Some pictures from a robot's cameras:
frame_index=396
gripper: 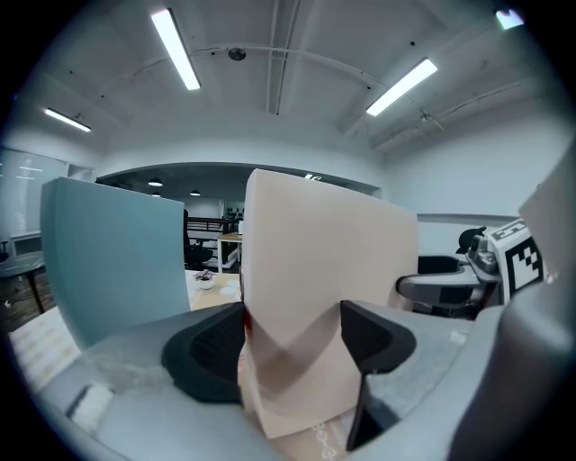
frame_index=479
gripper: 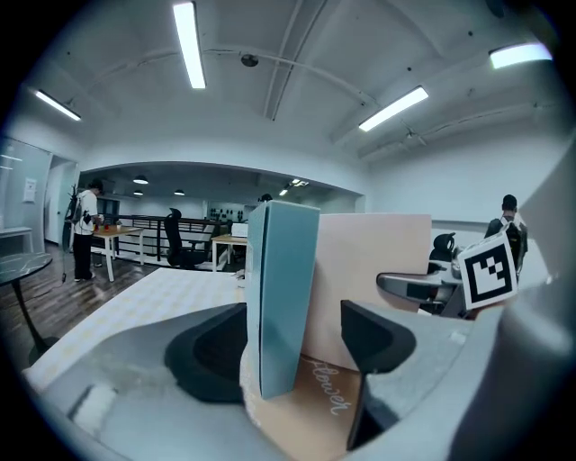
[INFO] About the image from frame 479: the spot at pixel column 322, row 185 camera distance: 3.0 m
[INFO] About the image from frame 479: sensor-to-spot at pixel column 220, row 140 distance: 2.1 m
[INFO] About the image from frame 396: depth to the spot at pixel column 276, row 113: 2.2 m
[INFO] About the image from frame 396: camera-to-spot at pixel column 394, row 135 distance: 2.0 m
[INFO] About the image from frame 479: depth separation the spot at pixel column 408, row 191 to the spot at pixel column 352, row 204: 1.7 m
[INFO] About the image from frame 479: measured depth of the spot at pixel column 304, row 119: 2.4 m
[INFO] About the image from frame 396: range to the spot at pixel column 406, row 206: 2.3 m
